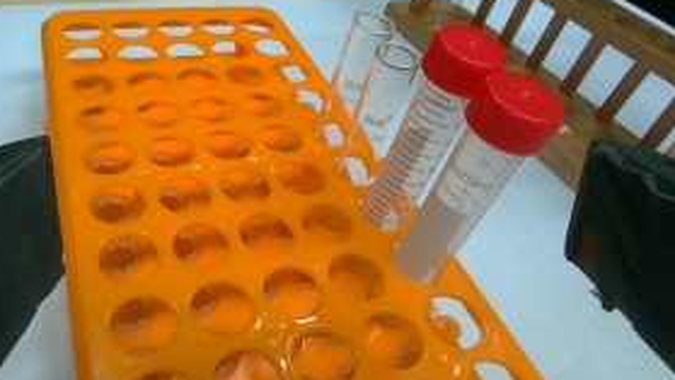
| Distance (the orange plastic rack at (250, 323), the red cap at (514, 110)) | 90 mm |
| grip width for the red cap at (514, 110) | 19 mm |
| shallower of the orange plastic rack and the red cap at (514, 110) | the red cap |
